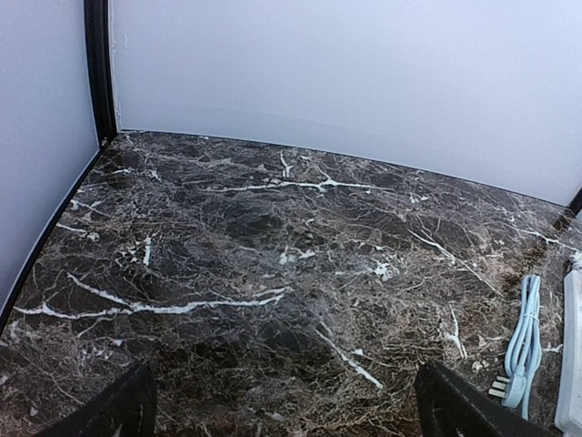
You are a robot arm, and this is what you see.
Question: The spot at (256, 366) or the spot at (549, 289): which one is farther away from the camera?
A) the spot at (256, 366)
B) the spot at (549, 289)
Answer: B

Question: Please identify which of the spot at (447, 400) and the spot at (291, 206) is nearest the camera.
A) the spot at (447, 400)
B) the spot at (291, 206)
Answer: A

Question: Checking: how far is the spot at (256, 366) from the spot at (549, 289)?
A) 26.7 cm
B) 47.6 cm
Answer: B

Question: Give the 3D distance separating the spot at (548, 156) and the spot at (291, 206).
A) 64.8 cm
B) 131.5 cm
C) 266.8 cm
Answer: A

